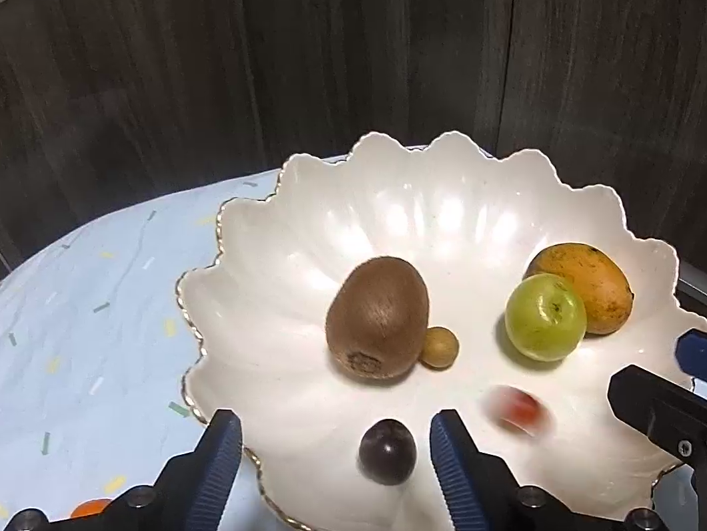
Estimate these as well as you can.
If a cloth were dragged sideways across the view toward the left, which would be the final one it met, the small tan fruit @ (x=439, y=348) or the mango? the small tan fruit
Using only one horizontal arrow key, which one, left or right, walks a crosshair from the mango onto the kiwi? left
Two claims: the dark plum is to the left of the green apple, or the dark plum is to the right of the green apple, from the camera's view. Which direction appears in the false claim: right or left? right
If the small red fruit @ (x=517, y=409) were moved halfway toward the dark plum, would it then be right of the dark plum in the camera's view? yes
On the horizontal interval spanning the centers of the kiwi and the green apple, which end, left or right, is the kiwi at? left
